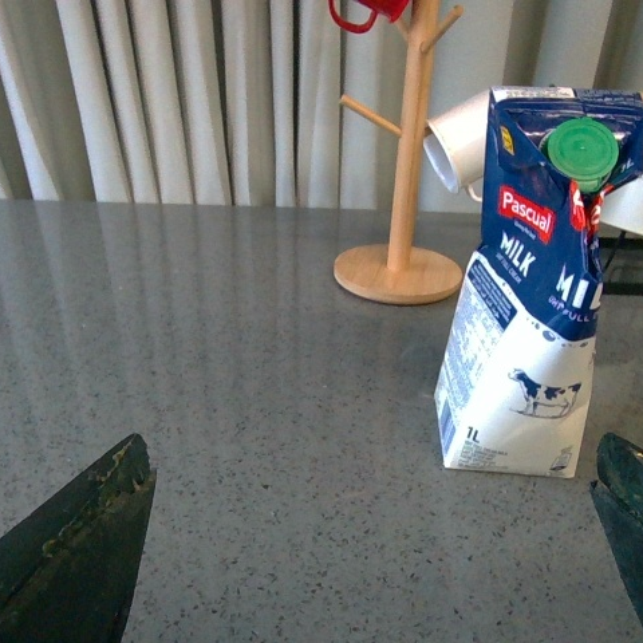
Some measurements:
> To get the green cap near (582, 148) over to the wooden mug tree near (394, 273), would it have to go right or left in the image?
Left
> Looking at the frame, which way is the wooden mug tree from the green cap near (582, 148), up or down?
Down
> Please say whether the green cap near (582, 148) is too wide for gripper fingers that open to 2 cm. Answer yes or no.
Yes
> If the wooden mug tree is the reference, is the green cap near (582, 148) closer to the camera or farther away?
Closer
